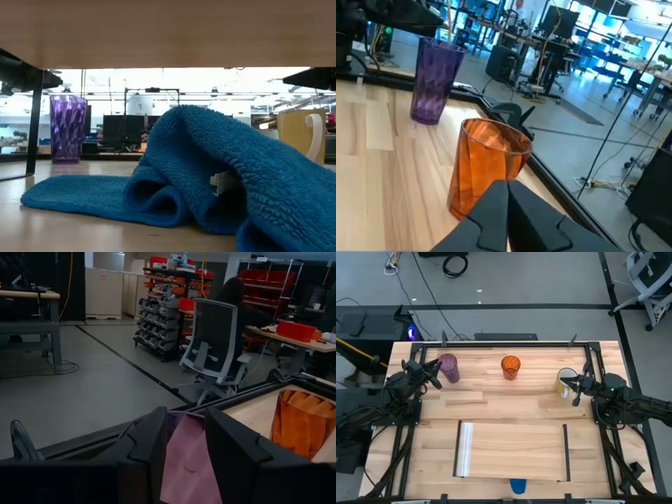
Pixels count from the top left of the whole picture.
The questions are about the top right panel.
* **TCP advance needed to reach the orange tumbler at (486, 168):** 193 millimetres
